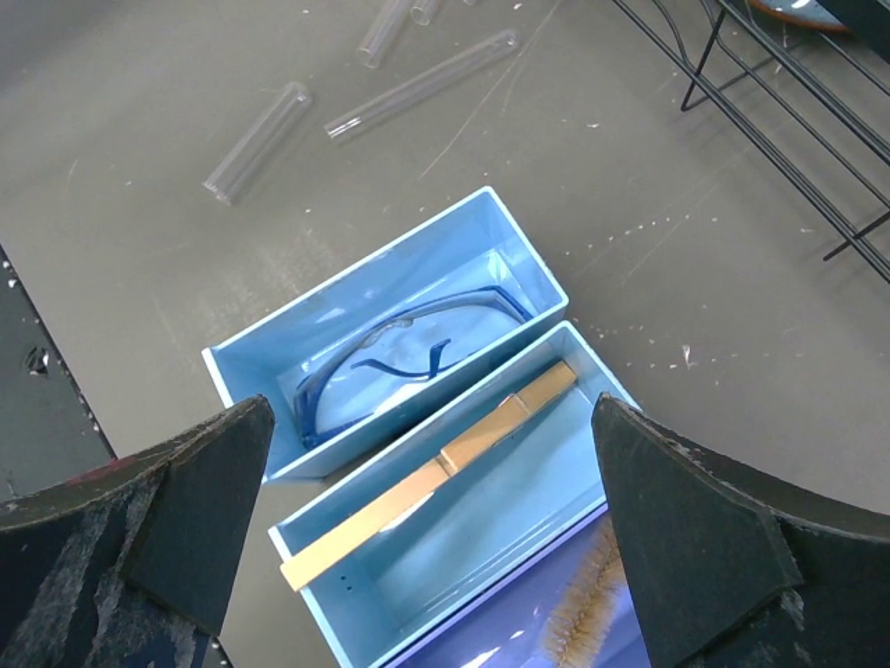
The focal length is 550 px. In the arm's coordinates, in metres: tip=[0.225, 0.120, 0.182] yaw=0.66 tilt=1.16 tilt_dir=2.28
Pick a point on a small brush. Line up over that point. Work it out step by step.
Small brush: at (579, 622)
Where the gripper would land: (461, 450)
Gap right in the picture ≈ 0.052 m
Gap up in the picture ≈ -0.076 m
Picture right, in the arm's axes = (cos(yaw), sin(yaw)) = (cos(0.66), sin(0.66)) = (0.790, 0.613)
Picture up, in the arm's axes = (-sin(yaw), cos(yaw)) = (-0.613, 0.790)
Move = gap right × picture right + gap up × picture up = 0.052 × (0.790, 0.613) + (-0.076) × (-0.613, 0.790) = (0.088, -0.028) m
Goal = tip + move = (0.225, 0.120) + (0.088, -0.028) = (0.313, 0.092) m
Distance to move = √(0.088² + (-0.028)²) = 0.092 m
Lined up before the move (within 0.02 m)? 0.092 ≥ 0.02, so no
